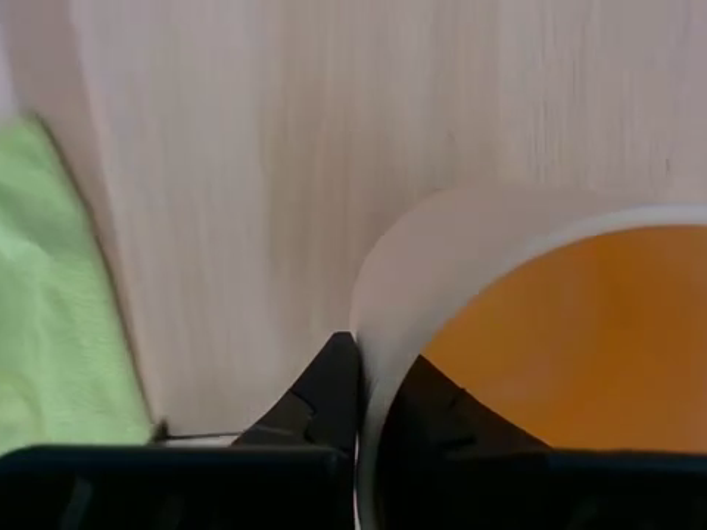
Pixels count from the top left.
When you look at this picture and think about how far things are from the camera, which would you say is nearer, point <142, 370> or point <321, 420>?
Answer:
point <321, 420>
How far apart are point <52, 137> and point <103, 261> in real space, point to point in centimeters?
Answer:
8.6
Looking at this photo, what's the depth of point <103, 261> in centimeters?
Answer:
31.3
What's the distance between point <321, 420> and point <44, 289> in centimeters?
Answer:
30.3
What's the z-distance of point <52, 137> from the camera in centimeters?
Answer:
29.4
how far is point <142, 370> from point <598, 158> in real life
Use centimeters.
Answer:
34.2
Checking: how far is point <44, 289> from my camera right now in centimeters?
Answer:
29.5
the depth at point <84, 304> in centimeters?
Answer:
30.0
